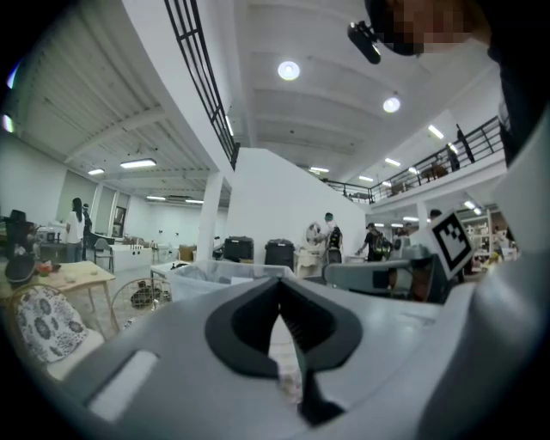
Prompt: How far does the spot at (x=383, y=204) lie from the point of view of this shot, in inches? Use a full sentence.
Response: From the viewpoint of this photo, the spot at (x=383, y=204) is 188.6 in away.

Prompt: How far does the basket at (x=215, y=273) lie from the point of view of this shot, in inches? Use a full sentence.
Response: From the viewpoint of this photo, the basket at (x=215, y=273) is 32.5 in away.

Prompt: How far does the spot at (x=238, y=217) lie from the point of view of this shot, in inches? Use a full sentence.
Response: From the viewpoint of this photo, the spot at (x=238, y=217) is 128.8 in away.

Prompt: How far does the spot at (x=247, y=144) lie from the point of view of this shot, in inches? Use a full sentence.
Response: From the viewpoint of this photo, the spot at (x=247, y=144) is 213.9 in away.

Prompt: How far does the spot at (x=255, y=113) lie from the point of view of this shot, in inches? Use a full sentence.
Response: From the viewpoint of this photo, the spot at (x=255, y=113) is 193.9 in away.

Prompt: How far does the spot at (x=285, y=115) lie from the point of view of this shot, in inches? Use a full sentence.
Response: From the viewpoint of this photo, the spot at (x=285, y=115) is 197.4 in away.

